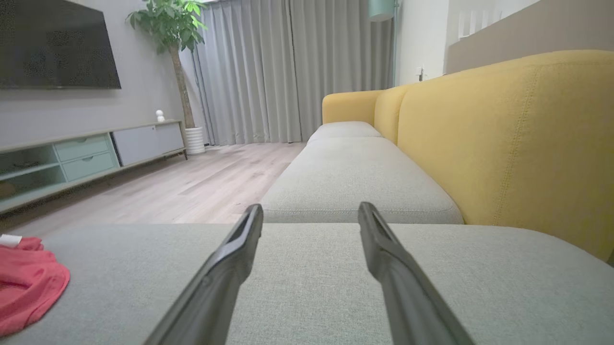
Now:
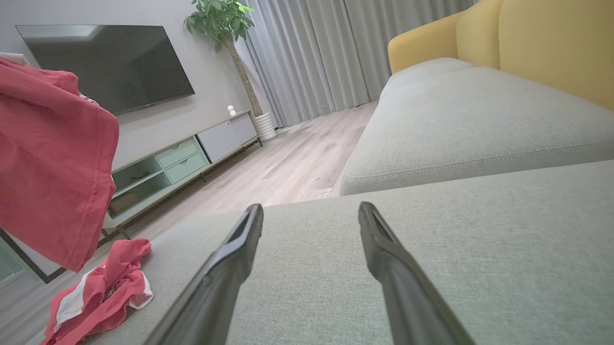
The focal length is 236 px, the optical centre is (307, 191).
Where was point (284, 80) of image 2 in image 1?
[225, 101]
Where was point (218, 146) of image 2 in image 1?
[133, 151]
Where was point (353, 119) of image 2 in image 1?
[284, 154]
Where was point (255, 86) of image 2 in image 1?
[192, 98]
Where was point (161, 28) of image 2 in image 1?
[100, 13]
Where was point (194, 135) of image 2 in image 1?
[108, 132]
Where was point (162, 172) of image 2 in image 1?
[57, 166]
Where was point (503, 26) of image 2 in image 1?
[402, 113]
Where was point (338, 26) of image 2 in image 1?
[285, 69]
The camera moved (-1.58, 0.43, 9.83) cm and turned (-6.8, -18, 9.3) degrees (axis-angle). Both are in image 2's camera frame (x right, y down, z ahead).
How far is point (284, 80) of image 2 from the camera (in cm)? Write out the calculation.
Match in image 1: (225, 101)
Lens distortion: small
Corrected for the turn = (225, 101) rotated by (6.8, 18, -9.3) degrees = (285, 83)
Shift in y = 83 - 80 = 3 px, too small to triangulate
Depth by eye ≈ 366.6 cm
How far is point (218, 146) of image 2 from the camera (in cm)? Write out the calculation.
Match in image 1: (133, 151)
Lens distortion: small
Corrected for the turn = (133, 151) rotated by (6.8, 18, -9.3) degrees = (221, 150)
Shift in y = 150 - 146 = 4 px, too small to triangulate
Depth by eye ≈ 244.8 cm
